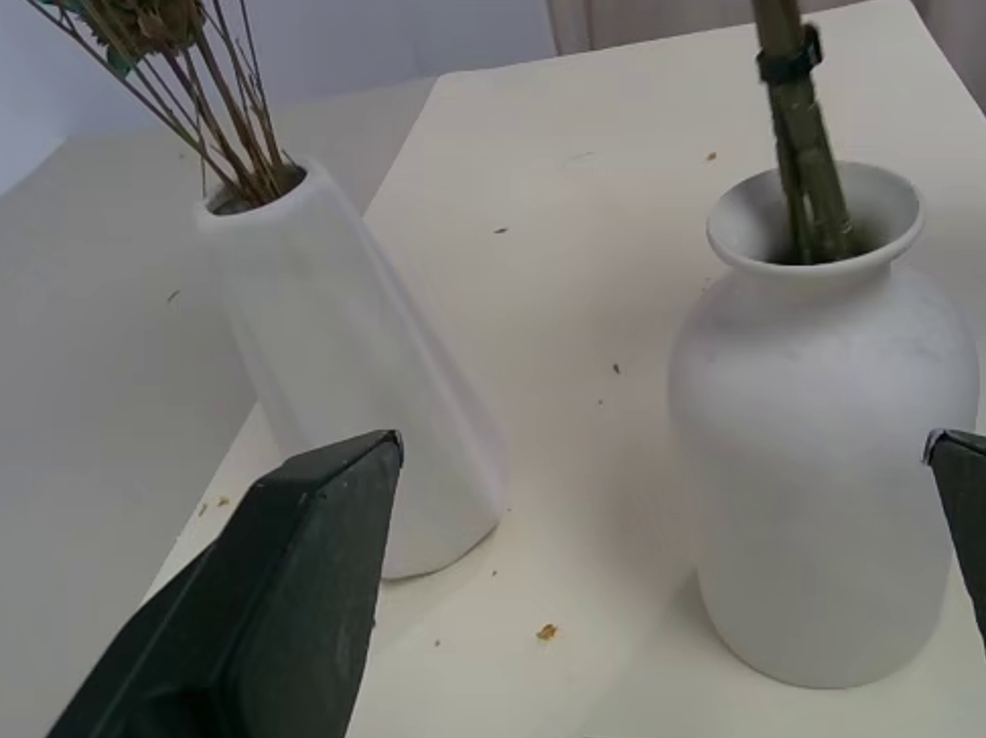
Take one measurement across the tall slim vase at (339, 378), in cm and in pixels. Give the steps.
True span ≈ 6.1 cm
Edges: (270, 424), (427, 322)
Span in the image = √((427 − 270)² + (424 − 322)²) = 187 px
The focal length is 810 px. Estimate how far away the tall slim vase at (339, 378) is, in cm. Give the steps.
Depth = focal length × true span / span in the image = 810 × 6.1 / 187 = 26.4 cm
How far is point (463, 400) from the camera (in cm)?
27.5
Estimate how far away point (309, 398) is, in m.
0.246
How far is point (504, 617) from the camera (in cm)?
26.7
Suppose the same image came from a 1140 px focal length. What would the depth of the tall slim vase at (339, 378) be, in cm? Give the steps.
Depth = focal length × true span / span in the image = 1140 × 6.1 / 187 = 37.2 cm
